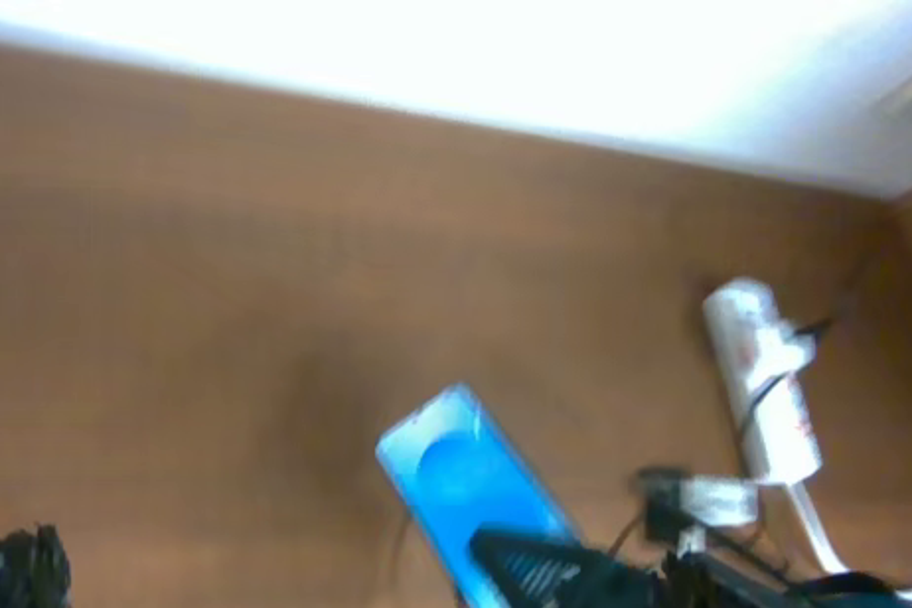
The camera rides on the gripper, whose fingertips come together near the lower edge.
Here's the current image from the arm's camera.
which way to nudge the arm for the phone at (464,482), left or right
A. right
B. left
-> A
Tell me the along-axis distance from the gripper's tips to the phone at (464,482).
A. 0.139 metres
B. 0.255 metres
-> B
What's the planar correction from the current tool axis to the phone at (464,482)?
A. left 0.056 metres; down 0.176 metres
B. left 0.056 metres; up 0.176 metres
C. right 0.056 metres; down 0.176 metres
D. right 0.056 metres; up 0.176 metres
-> C
